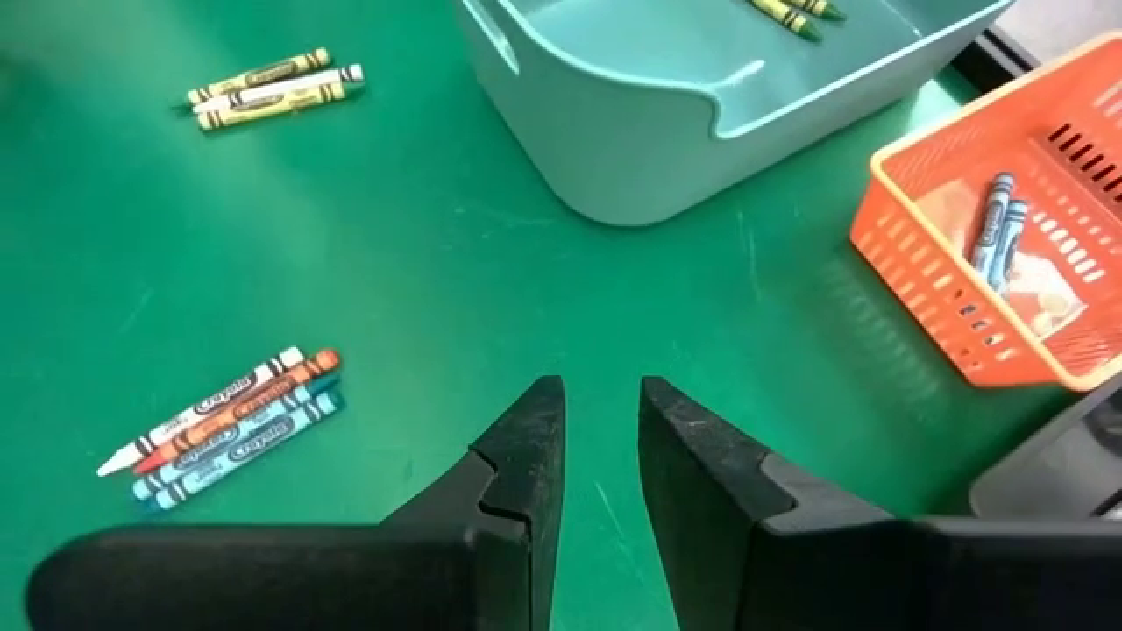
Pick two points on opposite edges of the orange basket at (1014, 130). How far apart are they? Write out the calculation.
Real span ≈ 12.3 cm
Opposite edges: (986, 97), (986, 384)
Apparent span = 384 - 97 = 287 px
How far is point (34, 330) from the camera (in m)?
0.27
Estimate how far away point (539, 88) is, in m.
0.20
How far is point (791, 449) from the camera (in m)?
0.24
